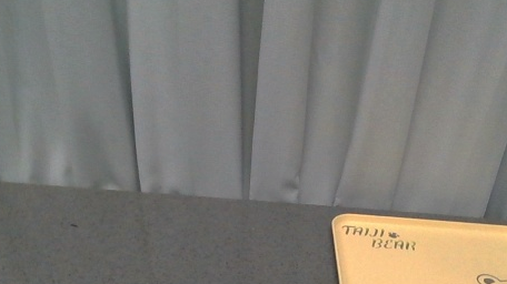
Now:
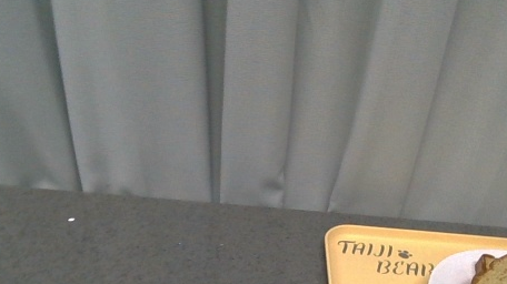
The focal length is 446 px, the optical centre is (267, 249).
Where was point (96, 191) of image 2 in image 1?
[151, 191]
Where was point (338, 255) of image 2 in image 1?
[342, 237]
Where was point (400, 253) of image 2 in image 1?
[390, 234]
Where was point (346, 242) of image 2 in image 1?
[348, 226]
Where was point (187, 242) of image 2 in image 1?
[226, 226]
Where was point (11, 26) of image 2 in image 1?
[99, 66]
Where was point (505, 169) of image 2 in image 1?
[471, 169]
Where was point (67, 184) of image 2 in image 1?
[129, 186]
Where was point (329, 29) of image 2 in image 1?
[333, 66]
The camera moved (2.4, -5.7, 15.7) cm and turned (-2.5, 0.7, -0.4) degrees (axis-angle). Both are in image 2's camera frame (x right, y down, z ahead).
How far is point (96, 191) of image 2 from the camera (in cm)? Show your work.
Same point in image 1: (151, 191)
Lens distortion: small
With the camera's turn undone = (151, 191) rotated by (2.5, -0.7, 0.4) degrees = (145, 170)
Shift in x = 145 - 96 = 49 px
Pixels from centre = 145 - 267 = -122 px
Depth = (focal length * move right - pixels from centre * move ahead) / shift = (446 * 2.4 - (-122) * 15.7) / 49 = (1070.4 - (-1915.4)) / 49 = 2985.8 / 49 = 60.9 cm
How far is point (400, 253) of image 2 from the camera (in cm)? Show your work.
Same point in image 1: (390, 234)
Lens distortion: small
With the camera's turn undone = (390, 234) rotated by (2.5, -0.7, 0.4) degrees = (385, 215)
Shift in y = 215 - 253 = -38 px
Pixels from centre = 215 - 249 = -34 px
Depth = (focal length * move down - pixels from centre * move ahead) / shift = (446 * (-5.7) - (-34) * 15.7) / (-38) = (-2542.2 - (-533.8)) / (-38) = -2008.4 / (-38) = 52.9 cm
